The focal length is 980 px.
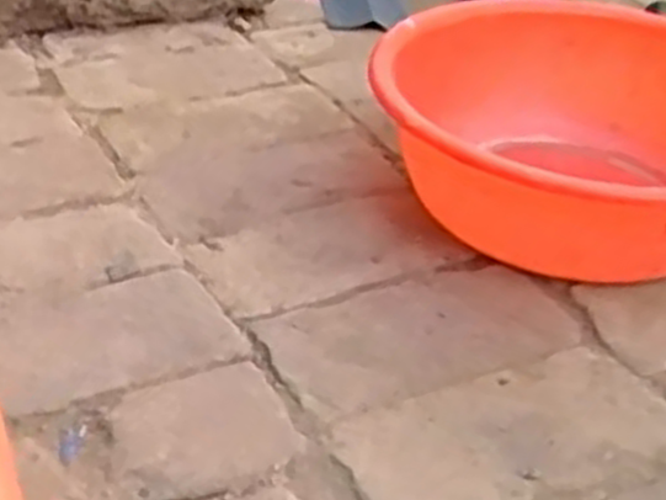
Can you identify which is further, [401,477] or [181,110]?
[181,110]

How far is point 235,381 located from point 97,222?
0.237 meters

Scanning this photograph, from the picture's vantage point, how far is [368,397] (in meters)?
0.648

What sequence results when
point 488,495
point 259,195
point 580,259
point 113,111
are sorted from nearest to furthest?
point 488,495
point 580,259
point 259,195
point 113,111

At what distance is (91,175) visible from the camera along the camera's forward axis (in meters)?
0.903

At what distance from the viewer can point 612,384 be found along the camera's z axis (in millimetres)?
681

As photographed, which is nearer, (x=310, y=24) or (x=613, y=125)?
(x=613, y=125)

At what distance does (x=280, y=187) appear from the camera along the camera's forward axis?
0.900m

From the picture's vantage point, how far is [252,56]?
1166 mm

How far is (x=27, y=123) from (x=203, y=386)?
1.502ft

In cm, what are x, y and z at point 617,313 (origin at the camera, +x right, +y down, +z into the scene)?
(21.7, 4.9, 75.2)

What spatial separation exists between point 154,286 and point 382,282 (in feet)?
0.576

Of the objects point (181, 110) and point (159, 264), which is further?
point (181, 110)

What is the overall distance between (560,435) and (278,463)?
18.6cm

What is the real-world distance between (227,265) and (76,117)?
30.5 centimetres

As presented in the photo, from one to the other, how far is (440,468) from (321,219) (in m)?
0.310

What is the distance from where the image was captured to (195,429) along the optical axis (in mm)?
626

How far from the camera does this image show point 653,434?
0.642 metres

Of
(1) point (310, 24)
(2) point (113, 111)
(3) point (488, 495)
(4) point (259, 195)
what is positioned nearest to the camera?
(3) point (488, 495)

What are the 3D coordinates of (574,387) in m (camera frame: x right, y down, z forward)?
(0.167, 0.095, 0.678)

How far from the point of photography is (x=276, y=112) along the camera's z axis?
3.346ft

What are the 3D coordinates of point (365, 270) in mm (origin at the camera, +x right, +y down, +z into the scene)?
(25, 16, 784)

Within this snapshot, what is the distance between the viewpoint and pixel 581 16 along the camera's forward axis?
3.085 ft
